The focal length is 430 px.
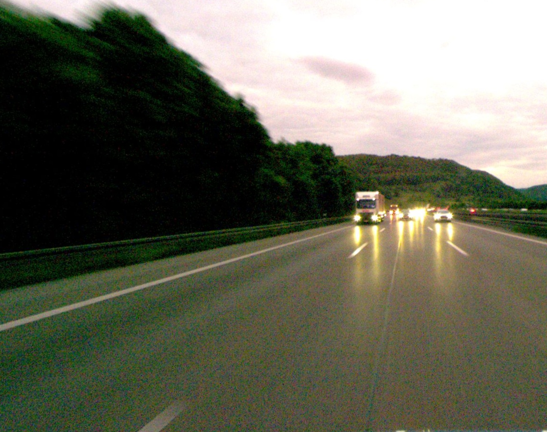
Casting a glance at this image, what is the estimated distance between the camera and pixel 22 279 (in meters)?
15.2

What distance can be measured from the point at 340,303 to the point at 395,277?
9.61ft

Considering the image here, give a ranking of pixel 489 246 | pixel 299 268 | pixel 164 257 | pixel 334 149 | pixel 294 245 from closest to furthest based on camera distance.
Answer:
pixel 299 268, pixel 489 246, pixel 164 257, pixel 294 245, pixel 334 149

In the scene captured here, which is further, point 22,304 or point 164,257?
point 164,257

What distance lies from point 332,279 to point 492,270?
13.2 feet

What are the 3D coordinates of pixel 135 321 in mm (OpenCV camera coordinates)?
(-2036, 1672, 7858)

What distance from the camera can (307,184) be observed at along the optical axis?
55.7m

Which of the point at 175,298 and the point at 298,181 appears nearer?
the point at 175,298

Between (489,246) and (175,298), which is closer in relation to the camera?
(175,298)

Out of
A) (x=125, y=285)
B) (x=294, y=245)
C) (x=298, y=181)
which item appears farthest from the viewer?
(x=298, y=181)

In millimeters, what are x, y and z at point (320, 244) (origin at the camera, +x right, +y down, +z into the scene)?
(2444, 1403, 21763)

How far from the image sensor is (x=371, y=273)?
11.1 m

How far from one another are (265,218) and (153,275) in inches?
1098

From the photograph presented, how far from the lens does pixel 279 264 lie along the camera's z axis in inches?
559

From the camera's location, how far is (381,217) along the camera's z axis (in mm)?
51385

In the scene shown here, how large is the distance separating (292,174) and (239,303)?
46333 millimetres

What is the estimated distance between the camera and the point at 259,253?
60.8 feet

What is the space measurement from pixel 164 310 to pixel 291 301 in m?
2.17

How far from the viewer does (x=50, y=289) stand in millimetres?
11997

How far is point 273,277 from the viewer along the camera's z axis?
1165cm

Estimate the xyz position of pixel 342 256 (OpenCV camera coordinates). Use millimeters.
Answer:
(2522, 1455, 15584)

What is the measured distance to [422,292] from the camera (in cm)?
813

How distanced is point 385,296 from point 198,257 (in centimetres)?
1125
